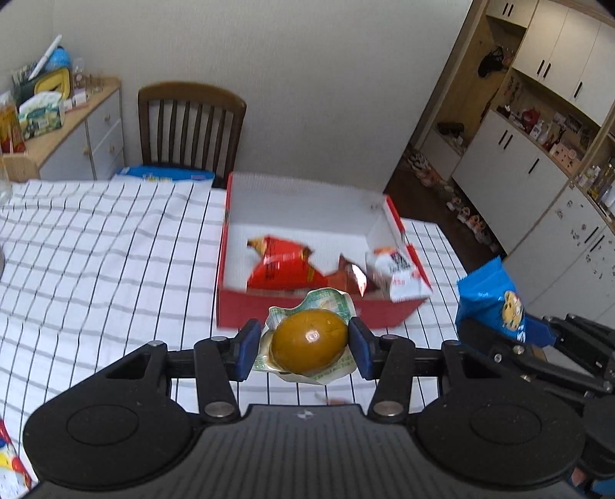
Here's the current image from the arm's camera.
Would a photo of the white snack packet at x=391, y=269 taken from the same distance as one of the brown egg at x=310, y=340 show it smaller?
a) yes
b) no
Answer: b
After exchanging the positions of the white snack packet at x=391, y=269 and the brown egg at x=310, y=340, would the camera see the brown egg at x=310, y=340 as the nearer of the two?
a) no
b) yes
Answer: a
